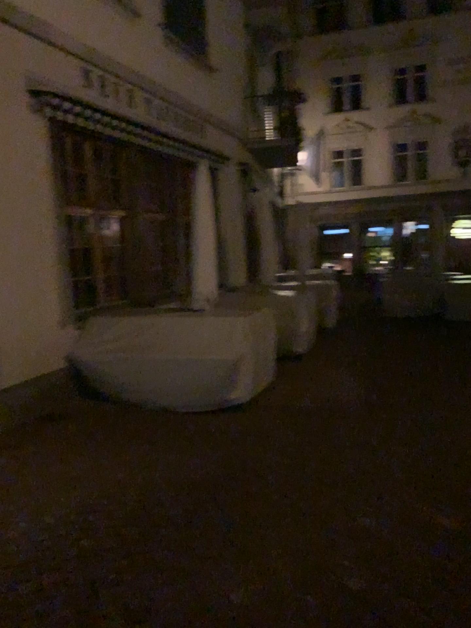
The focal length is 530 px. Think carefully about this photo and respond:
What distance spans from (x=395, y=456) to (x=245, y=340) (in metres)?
1.61

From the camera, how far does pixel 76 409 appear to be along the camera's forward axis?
498cm

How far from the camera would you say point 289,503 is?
3258 millimetres

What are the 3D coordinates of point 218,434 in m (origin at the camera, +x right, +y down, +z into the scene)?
(-0.14, 1.07, 4.42)

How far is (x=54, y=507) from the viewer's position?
3160 millimetres

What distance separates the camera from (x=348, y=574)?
258cm

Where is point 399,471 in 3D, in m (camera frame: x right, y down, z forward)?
(1.18, 1.17, 3.77)

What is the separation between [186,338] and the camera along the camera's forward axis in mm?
4961

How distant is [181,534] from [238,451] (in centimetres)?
122

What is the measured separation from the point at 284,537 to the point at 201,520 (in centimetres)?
49

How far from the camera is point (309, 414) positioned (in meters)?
4.92

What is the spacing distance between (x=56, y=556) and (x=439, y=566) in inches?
76.5

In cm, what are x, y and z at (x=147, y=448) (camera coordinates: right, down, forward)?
(-67, 110, 407)

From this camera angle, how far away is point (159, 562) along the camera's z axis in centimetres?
263

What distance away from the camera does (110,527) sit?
9.63ft

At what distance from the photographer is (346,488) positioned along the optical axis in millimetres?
3480
